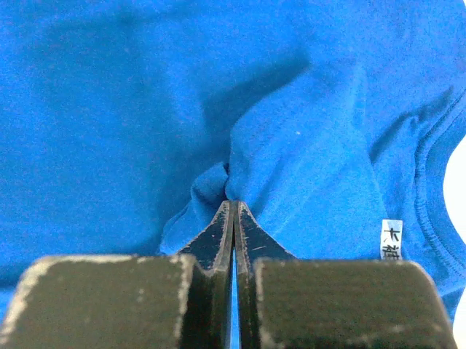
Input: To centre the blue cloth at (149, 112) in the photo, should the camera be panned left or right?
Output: left
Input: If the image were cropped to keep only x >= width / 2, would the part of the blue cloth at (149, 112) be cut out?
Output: yes
